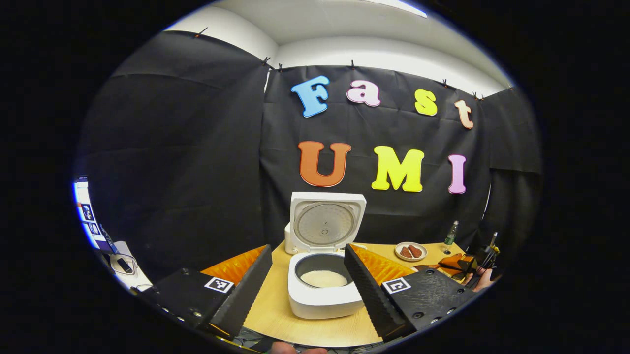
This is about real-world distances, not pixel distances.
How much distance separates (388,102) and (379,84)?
166mm

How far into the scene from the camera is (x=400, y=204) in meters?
0.840

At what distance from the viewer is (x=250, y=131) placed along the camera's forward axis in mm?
837

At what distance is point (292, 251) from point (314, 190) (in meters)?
0.427

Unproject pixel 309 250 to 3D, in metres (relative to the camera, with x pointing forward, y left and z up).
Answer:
(0.516, 0.019, -0.288)

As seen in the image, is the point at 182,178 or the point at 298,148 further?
the point at 298,148

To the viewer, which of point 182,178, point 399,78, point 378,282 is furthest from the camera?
point 399,78

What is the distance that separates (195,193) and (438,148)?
4.598 ft

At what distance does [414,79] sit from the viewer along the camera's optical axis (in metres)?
0.720

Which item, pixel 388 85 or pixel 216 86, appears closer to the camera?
pixel 216 86

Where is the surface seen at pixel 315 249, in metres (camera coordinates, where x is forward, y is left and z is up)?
(0.517, -0.001, -0.283)

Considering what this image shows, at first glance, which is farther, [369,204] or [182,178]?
[369,204]

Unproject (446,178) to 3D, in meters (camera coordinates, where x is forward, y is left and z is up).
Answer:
(0.754, -0.855, 0.010)

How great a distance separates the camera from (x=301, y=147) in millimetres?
939

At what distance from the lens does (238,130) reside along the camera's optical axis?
2.502 ft

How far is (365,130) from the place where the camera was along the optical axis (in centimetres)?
86.4

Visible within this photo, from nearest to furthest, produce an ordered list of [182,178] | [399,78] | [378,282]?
[378,282] → [182,178] → [399,78]

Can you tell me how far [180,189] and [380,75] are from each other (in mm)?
1376

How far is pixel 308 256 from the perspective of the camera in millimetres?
483

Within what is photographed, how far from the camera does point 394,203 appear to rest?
848 mm

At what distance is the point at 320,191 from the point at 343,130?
1.456ft

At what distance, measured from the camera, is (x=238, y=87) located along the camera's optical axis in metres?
0.677

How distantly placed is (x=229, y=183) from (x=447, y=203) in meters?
1.350
